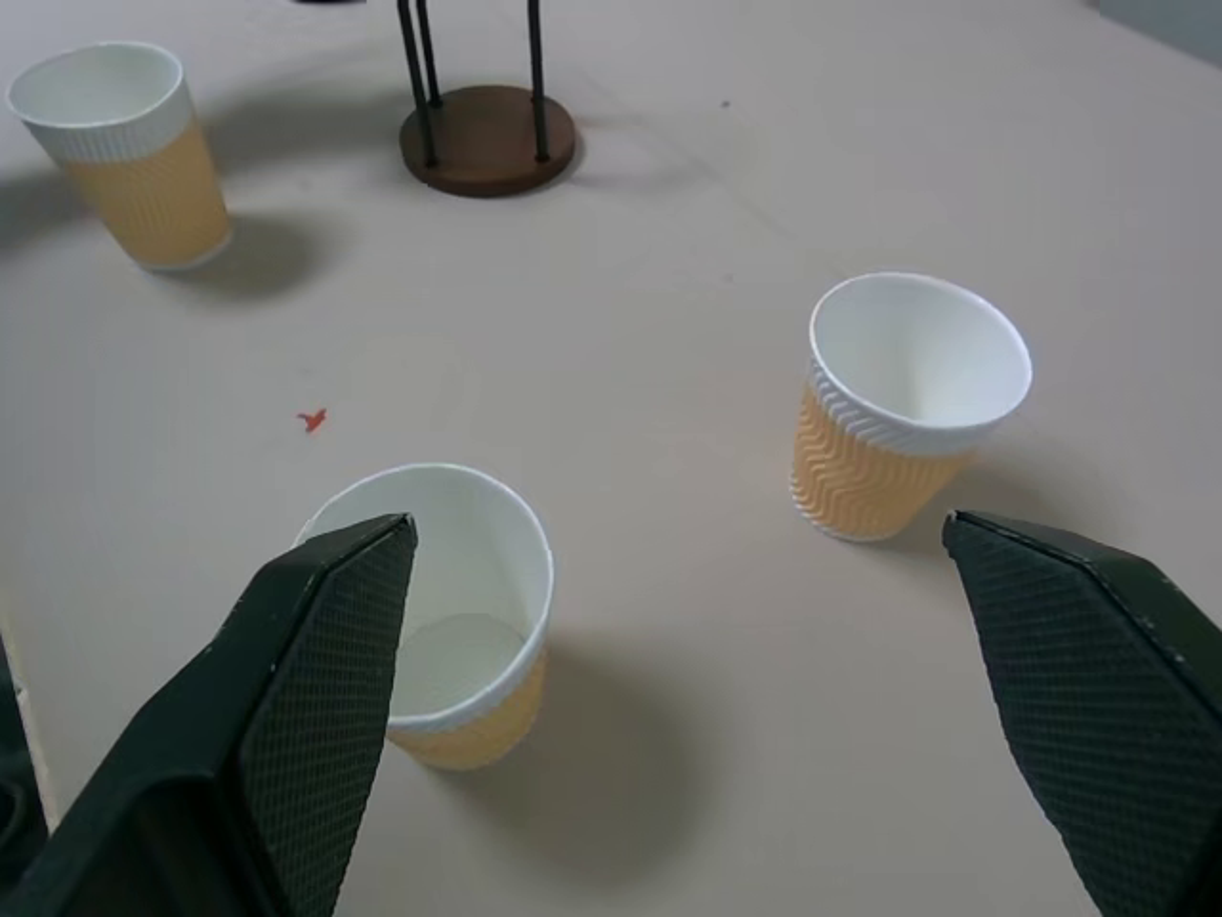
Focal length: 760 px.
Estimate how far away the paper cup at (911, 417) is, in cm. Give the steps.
Actual span ≈ 9.7 cm
Edges: (897, 532), (929, 278)
Span in the image = √((929 − 897)² + (532 − 278)²) = 256 px
Distance from the camera = focal length × actual span / span in the image = 760 × 9.7 / 256 = 28.8 cm
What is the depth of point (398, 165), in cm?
44.0
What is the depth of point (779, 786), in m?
0.250
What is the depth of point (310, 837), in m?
0.068
